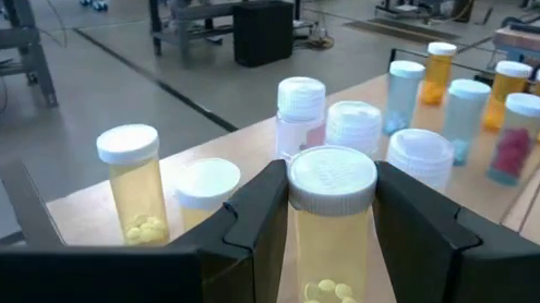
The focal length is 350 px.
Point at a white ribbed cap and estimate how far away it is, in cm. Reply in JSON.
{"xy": [302, 91], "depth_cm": 22.9}
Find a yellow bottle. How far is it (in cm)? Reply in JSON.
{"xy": [331, 169], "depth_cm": 10.6}
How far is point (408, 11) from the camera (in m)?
5.264
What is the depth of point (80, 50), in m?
3.497
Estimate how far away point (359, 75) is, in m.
3.303
